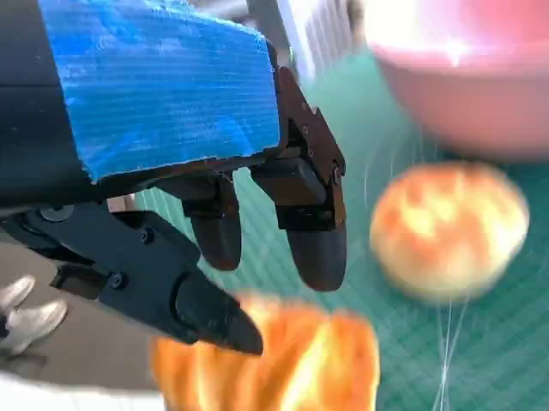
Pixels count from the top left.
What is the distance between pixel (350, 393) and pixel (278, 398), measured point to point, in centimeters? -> approx. 2.8 centimeters
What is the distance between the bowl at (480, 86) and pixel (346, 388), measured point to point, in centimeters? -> approx. 15.6 centimeters
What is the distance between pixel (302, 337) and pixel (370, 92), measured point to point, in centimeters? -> approx. 30.8 centimeters
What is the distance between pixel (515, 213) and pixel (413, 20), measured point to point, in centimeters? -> approx. 19.2 centimeters
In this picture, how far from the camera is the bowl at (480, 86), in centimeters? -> approx. 16.7 centimeters
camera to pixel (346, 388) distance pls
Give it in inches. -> approx. 5.1 inches
